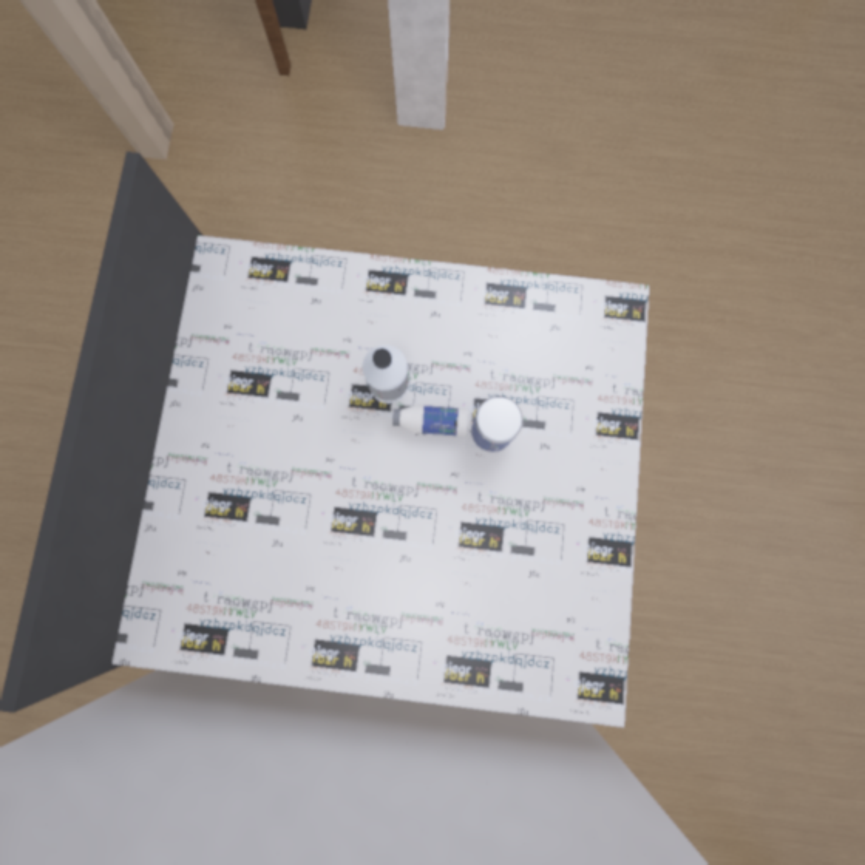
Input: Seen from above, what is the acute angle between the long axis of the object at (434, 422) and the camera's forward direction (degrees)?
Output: 86°
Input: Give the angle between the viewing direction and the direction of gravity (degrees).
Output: 10°
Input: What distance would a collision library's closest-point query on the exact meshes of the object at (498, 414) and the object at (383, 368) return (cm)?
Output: 12.6 centimeters
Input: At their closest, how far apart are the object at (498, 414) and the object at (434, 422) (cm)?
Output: 0.9 centimeters
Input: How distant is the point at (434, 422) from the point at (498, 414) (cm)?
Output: 11.6 centimeters
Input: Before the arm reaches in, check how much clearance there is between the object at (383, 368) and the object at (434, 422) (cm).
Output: 1.6 centimeters
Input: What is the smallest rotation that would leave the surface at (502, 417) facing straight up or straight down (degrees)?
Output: 0°
